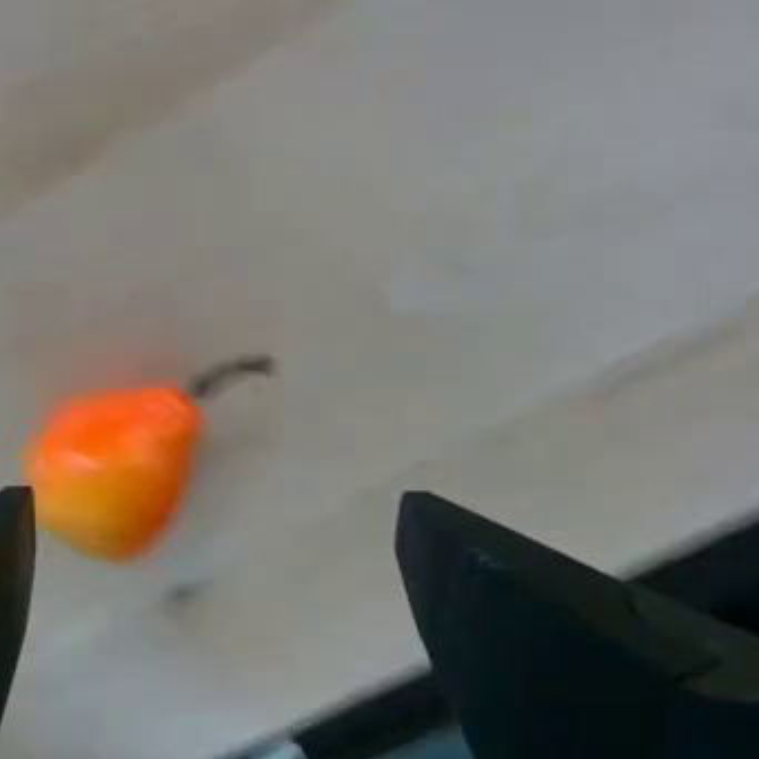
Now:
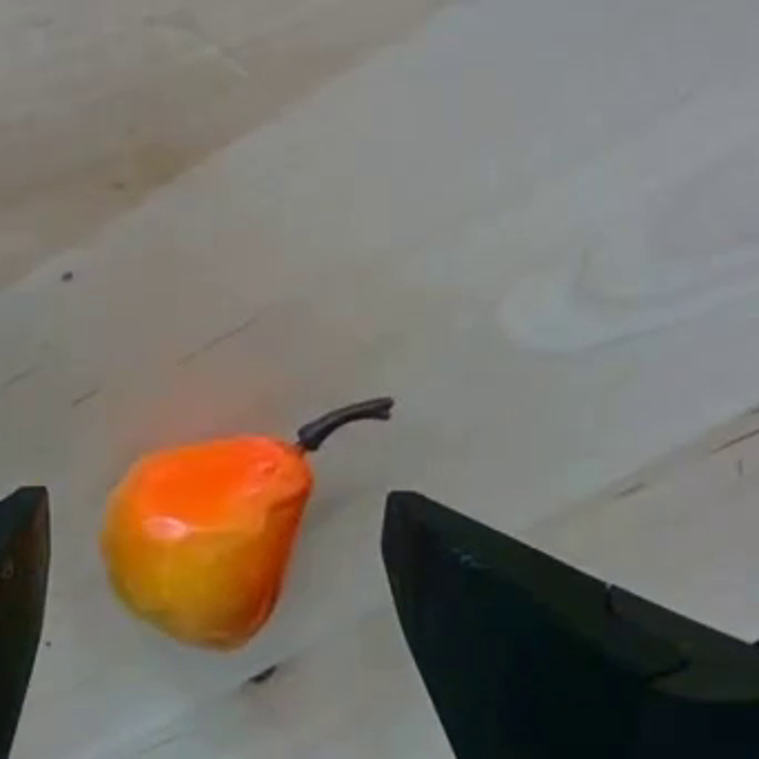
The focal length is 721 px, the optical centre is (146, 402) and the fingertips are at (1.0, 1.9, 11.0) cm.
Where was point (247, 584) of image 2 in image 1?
[149, 510]
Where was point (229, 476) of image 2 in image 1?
[133, 421]
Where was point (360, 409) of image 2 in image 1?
[238, 364]
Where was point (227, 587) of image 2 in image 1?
[131, 512]
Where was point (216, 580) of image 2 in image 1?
[122, 507]
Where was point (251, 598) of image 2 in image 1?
[152, 521]
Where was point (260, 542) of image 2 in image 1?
[161, 476]
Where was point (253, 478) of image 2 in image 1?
[155, 423]
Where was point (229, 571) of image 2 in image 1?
[134, 499]
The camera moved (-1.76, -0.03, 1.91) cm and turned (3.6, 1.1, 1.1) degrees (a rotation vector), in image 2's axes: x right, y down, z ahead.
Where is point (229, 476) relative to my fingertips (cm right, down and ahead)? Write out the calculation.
Match in image 1: (133, 421)
Lens distortion: small
With the camera's turn undone = (133, 421) rotated by (-3.6, -1.1, -1.1) degrees = (120, 467)
Disparity in x = 120 - 229 = -109 px
Pixels from centre = 120 - 146 = -26 px
Depth = (focal length * move right - pixels from centre * move ahead) / disparity = (721 * (-1.76) - (-26) * 1.91) / (-109) = (-1268.96 - (-49.66)) / (-109) = -1219.3 / (-109) = 11.2 cm
Right of the camera = (x - centre x) * depth / focal length = (229 - 146) * 11.2 / 721 = 1.3 cm
Down from the camera = (y - centre y) * depth / focal length = (476 - 402) * 11.2 / 721 = 1.1 cm
Offset = (right, down, depth) - fingertips = (1.3, 1.1, 11.2) - (1.0, 1.9, 11.0) = (0.3, -0.8, 0.2) cm
Between the fingers? yes
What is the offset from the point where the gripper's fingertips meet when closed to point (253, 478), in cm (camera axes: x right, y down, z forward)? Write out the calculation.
Match in image 1: (155, 423)
Lens distortion: small
With the camera's turn undone = (155, 423) rotated by (-3.6, -1.1, -1.1) degrees = (142, 468)
Disparity in x = 142 - 253 = -111 px
Pixels from centre = 142 - 146 = -4 px
Depth = (focal length * move right - pixels from centre * move ahead) / disparity = (721 * (-1.76) - (-4) * 1.91) / (-111) = (-1268.96 - (-7.64)) / (-111) = -1261.32 / (-111) = 11.4 cm
Right of the camera = (x - centre x) * depth / focal length = (253 - 146) * 11.4 / 721 = 1.7 cm
Down from the camera = (y - centre y) * depth / focal length = (478 - 402) * 11.4 / 721 = 1.2 cm
Offset = (right, down, depth) - fingertips = (1.7, 1.2, 11.4) - (1.0, 1.9, 11.0) = (0.7, -0.7, 0.4) cm
Between the fingers? maybe
